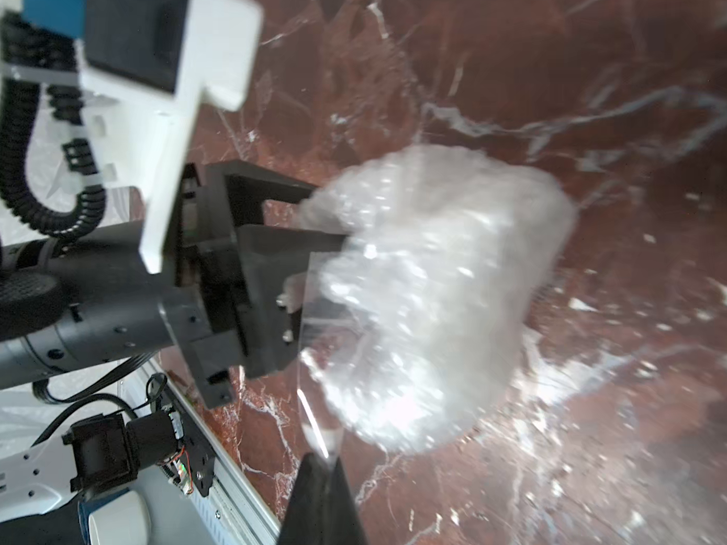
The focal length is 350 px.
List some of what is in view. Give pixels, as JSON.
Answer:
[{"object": "clear tape strip", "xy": [314, 418]}]

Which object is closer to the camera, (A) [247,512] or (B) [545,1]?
(B) [545,1]

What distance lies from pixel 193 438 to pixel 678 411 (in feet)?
1.59

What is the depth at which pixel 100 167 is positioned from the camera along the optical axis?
0.11 meters

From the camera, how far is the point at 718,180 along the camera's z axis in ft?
0.49

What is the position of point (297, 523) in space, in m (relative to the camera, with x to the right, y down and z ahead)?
(-0.013, 0.046, 0.069)

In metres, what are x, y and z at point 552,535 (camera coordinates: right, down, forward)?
(0.094, 0.125, 0.196)

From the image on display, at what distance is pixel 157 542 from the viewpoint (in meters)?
0.61

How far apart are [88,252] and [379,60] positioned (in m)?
0.20

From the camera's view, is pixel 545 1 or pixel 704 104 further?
pixel 545 1

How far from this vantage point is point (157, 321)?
13.5cm

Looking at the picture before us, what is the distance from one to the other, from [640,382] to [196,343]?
0.18 meters

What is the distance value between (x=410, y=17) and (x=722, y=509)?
10.23 inches

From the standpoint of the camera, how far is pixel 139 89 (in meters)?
0.09

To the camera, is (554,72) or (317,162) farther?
(317,162)

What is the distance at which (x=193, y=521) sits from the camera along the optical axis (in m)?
0.49

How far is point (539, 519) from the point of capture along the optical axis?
199mm

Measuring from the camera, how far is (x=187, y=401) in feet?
1.57
